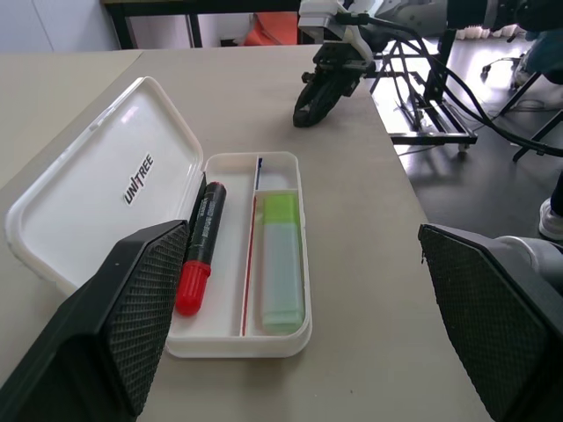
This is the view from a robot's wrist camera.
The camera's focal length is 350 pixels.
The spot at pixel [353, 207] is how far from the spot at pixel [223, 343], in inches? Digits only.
6.1
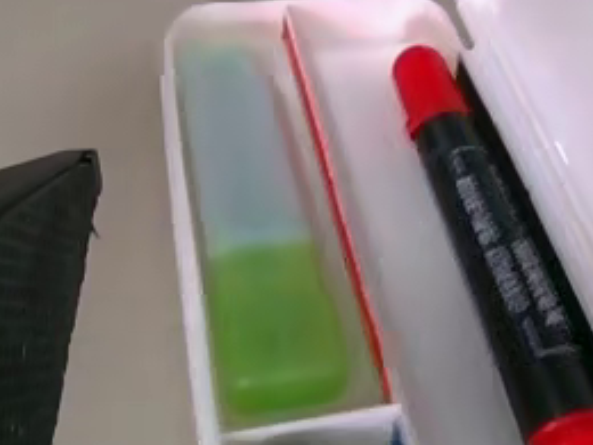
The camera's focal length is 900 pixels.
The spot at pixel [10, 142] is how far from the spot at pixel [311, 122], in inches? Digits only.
3.4
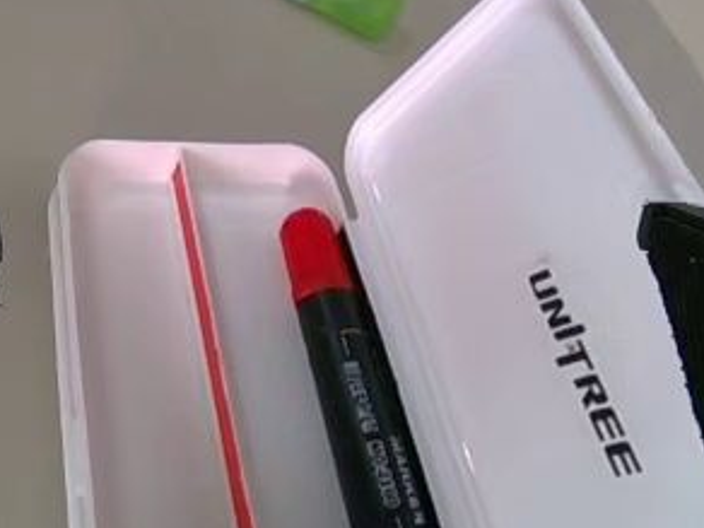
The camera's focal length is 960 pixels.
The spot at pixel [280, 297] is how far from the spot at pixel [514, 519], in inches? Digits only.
3.5
